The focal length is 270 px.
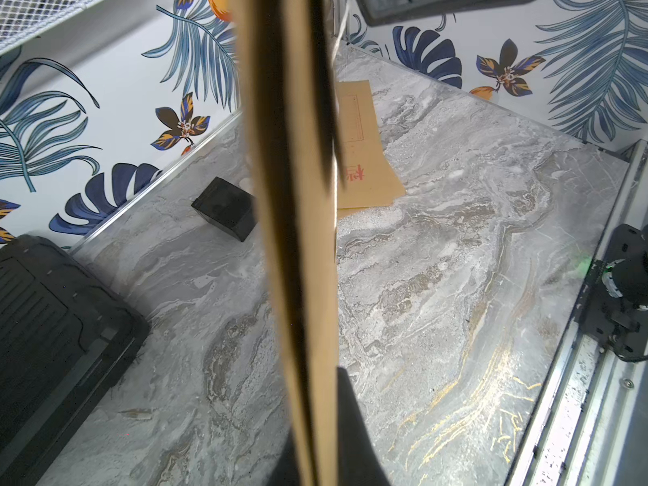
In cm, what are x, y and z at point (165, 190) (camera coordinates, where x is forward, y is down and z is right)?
(55.1, -9.9, -31.9)

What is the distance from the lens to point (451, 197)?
0.49 m

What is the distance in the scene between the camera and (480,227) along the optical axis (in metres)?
0.46

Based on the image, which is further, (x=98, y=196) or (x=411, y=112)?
(x=411, y=112)

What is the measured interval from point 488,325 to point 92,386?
540 mm

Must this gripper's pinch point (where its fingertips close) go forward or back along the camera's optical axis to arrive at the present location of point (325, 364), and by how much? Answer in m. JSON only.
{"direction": "back", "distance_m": 0.039}

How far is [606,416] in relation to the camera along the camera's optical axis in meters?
0.34

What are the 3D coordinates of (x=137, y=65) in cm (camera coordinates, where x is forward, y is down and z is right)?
(44.0, -27.3, -30.4)

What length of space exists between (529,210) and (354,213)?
0.31m

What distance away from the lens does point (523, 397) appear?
36.1cm

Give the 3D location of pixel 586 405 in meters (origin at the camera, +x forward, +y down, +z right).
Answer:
(0.350, 0.194, 0.337)

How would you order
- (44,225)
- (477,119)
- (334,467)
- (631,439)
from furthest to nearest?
(477,119), (44,225), (631,439), (334,467)

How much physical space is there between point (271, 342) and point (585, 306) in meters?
0.47

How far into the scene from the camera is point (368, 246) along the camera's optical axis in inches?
18.38

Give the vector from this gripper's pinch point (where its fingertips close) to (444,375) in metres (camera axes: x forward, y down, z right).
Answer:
(0.282, 0.125, 0.164)

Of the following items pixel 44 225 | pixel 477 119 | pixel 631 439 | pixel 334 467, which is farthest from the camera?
pixel 477 119

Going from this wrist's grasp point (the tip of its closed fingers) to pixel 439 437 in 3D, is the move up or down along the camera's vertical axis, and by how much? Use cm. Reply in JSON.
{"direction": "down", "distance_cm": 18.4}

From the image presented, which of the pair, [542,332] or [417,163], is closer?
[542,332]

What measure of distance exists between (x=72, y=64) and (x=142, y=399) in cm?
45.6

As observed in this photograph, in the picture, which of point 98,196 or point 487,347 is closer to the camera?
point 487,347

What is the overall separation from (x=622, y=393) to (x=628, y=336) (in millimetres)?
71

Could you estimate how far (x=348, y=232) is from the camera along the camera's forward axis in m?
0.48

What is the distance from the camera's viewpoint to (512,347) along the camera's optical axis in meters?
0.39

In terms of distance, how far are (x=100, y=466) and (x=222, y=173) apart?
45.2 centimetres

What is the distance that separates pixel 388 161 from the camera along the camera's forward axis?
1.756 feet

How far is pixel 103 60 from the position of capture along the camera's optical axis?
40.7 cm

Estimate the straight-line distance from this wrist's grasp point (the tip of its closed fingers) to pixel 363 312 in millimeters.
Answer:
336
